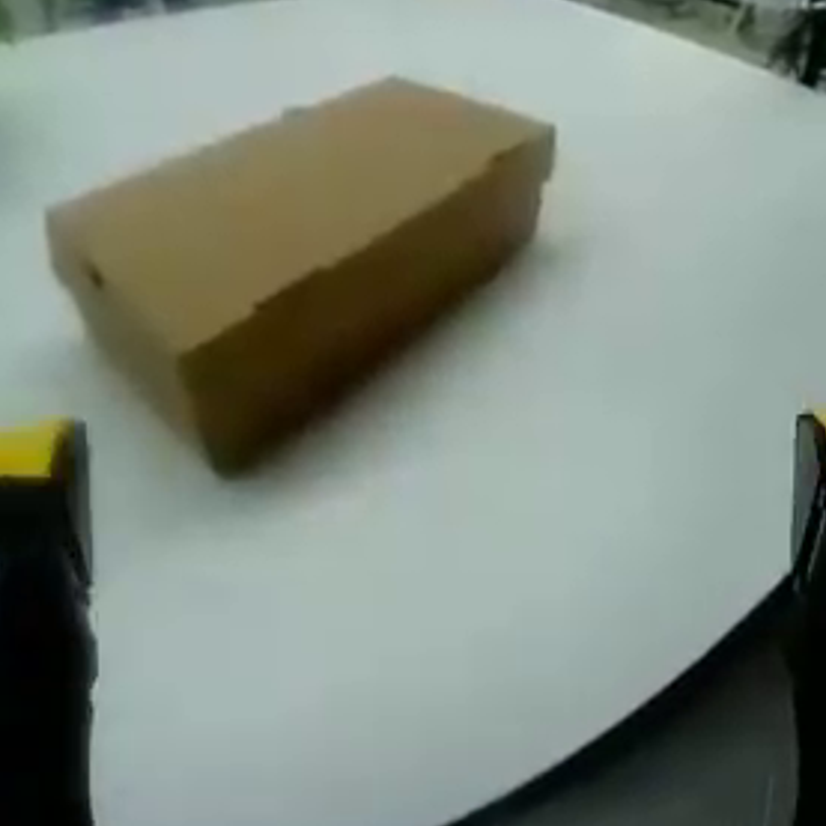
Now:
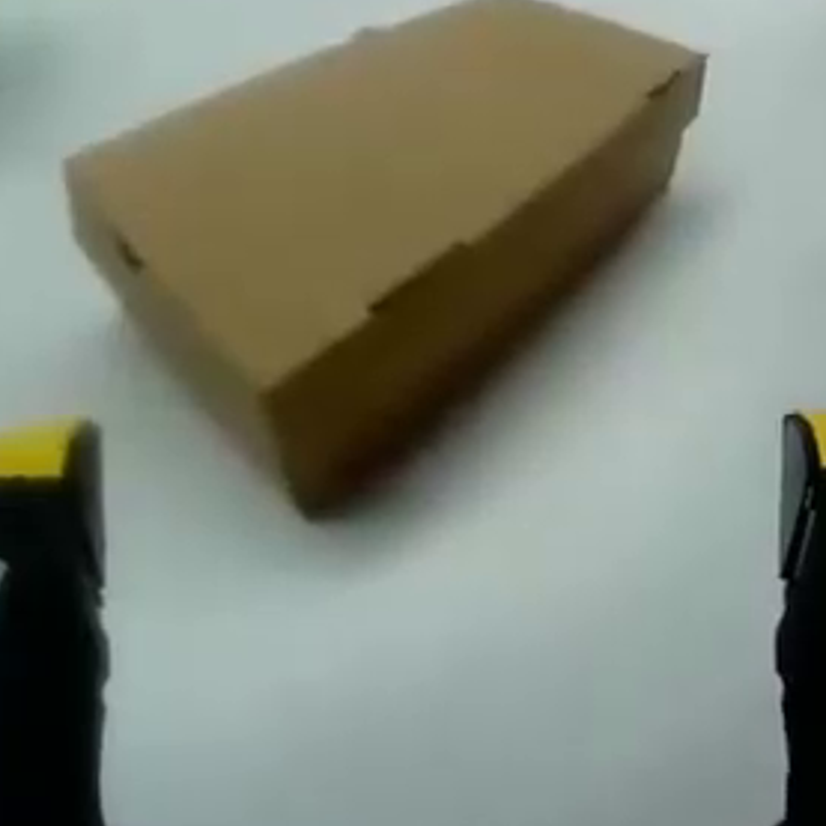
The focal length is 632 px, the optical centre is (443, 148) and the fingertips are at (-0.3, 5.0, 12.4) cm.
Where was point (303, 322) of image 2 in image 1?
[212, 315]
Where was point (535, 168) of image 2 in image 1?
[393, 214]
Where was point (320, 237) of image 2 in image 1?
[229, 261]
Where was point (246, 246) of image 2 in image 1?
[177, 267]
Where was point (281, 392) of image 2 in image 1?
[192, 359]
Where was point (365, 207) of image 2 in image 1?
[263, 242]
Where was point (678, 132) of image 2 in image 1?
[535, 191]
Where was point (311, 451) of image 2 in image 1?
[222, 423]
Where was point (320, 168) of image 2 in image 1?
[235, 215]
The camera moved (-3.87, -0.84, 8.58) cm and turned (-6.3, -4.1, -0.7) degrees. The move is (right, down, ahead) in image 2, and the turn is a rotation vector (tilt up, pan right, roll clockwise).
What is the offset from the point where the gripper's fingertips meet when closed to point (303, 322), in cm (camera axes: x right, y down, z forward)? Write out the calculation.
Match in image 1: (212, 315)
Lens distortion: too large to triangulate
Depth ≈ 16.8 cm
Right of the camera ≈ -3.9 cm
Down from the camera ≈ 4.8 cm
Offset = (right, down, depth) − fingertips = (-3.9, 4.8, 16.8) − (-0.3, 5.0, 12.4) = (-3.6, -0.2, 4.4) cm
If I closed now, would that point be between the fingertips? no
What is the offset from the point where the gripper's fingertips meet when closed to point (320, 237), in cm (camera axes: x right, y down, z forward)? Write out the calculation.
Match in image 1: (229, 261)
Lens distortion: too large to triangulate
Depth ≈ 19.9 cm
Right of the camera = (x − centre x) × depth ÷ focal length = (320 − 443) × 19.9 ÷ 632 = -3.9 cm
Down from the camera = (y − centre y) × depth ÷ focal length = (237 − 148) × 19.9 ÷ 632 = 2.8 cm
Offset = (right, down, depth) − fingertips = (-3.9, 2.8, 19.9) − (-0.3, 5.0, 12.4) = (-3.6, -2.2, 7.5) cm
If I closed now, would that point be between the fingertips? no
